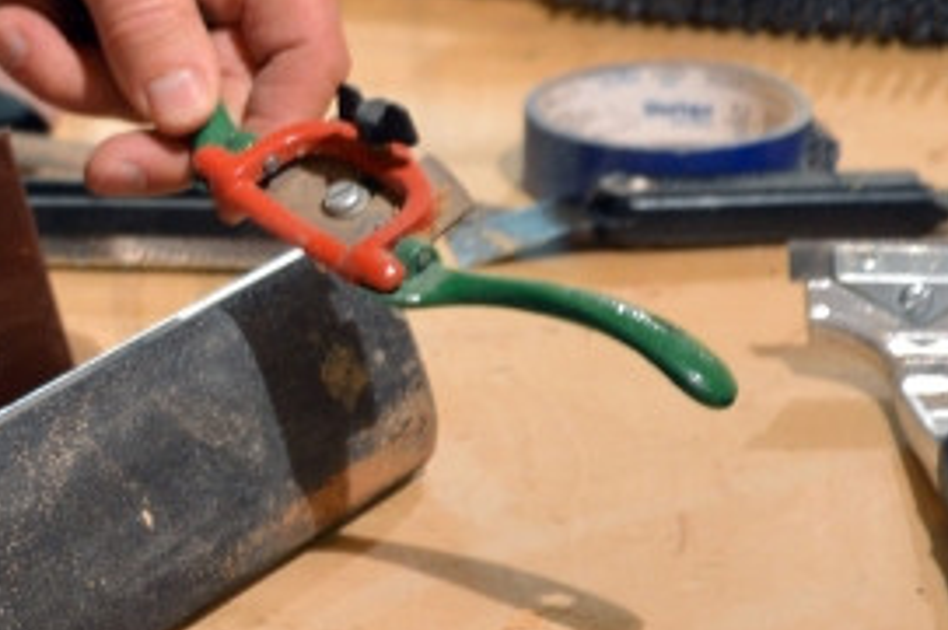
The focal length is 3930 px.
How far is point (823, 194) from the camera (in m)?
1.37
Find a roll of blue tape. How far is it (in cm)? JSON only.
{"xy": [662, 124], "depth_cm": 147.2}
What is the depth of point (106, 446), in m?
1.15
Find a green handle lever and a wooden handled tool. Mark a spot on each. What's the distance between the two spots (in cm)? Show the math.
Green handle lever: at (571, 309), depth ≈ 112.4 cm
Wooden handled tool: at (26, 554), depth ≈ 112.2 cm
Difference in the image plane ≈ 17.1 cm
Depth difference = 112.4 − 112.2 = 0.2 cm
Straight-line distance = √(difference in the image plane² + depth difference²) = √(17.1² + 0.2²) = 17.1 cm
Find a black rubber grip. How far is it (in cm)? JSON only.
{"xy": [760, 208], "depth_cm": 136.5}
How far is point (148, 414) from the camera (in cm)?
115.6
